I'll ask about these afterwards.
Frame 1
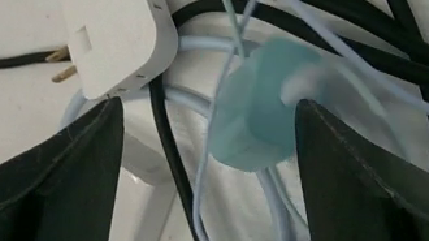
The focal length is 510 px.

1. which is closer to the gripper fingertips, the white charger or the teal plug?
the teal plug
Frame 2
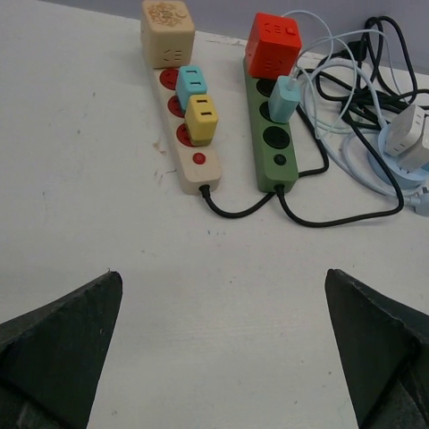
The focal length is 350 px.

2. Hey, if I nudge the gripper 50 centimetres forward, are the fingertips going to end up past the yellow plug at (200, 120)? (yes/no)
yes
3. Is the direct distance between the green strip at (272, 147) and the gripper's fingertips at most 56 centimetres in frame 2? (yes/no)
yes
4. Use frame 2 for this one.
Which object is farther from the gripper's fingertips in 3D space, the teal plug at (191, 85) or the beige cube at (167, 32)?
the beige cube
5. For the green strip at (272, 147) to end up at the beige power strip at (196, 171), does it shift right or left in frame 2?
left
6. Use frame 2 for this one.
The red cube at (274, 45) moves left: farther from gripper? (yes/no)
no
